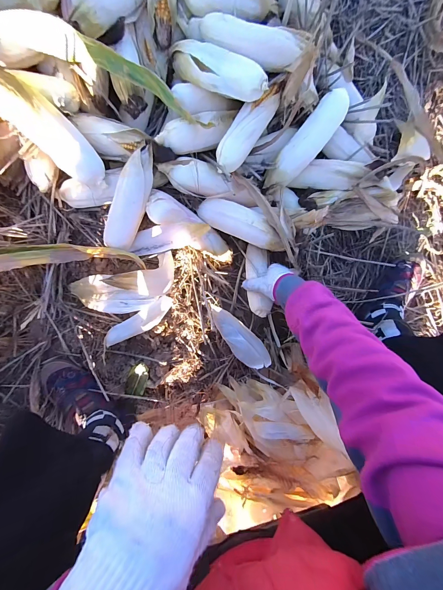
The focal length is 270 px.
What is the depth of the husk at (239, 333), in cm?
63.1
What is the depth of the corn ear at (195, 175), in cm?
54.4
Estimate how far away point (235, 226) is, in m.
0.540
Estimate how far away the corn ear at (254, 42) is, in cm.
50.9
